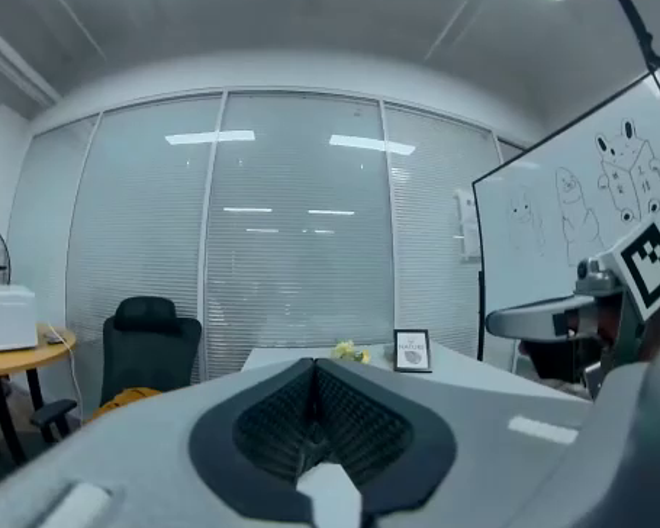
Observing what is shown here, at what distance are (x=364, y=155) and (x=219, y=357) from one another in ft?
4.961

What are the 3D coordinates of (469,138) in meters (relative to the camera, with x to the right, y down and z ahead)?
(1.198, -1.044, 1.539)

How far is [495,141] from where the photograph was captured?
5.231 feet

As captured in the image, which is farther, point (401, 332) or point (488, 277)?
point (488, 277)

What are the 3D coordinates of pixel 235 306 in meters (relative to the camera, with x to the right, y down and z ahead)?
(-0.513, 0.239, 1.124)

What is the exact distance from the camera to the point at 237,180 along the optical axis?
1.170 meters

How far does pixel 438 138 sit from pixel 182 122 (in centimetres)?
188.0

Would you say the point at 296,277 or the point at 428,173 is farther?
the point at 428,173

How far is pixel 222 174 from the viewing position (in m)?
1.155

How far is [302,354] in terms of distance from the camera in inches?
41.50

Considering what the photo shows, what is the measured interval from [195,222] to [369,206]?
1.038 metres

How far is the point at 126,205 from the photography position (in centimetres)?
102.5

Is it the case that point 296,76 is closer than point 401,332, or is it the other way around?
point 401,332

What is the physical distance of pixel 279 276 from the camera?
1.178 metres

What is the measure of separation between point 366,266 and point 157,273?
1.222 metres

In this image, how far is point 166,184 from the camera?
1084 mm

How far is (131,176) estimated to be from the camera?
103.7cm

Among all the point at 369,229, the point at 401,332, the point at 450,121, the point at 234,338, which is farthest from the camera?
the point at 450,121

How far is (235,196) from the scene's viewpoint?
45.77 inches

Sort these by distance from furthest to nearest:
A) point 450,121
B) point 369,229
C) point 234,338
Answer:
point 450,121 → point 369,229 → point 234,338

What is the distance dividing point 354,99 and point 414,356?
1.669m

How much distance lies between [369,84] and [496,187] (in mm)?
1207

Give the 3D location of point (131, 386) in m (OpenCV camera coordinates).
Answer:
(-0.899, 0.584, 0.708)
